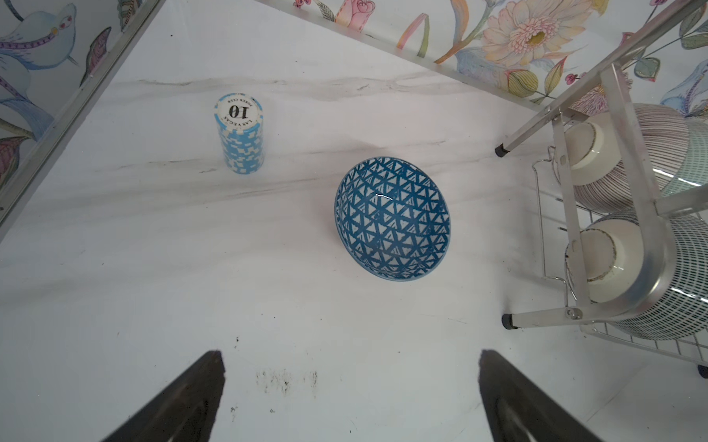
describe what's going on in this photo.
a gripper's two dark fingers reach in over a white marbled surface holding a patterned bowl and a stack of poker chips. a metal rack with more bowls stands on the right, and panels with a colorful floral print run along the back and left.
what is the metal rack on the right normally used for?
holding or drying dishes
What's the camera depth reading for the point at (393, 218) in meters? Tell me briefly.
Roughly 0.30m.
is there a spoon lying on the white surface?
no, there isn't one
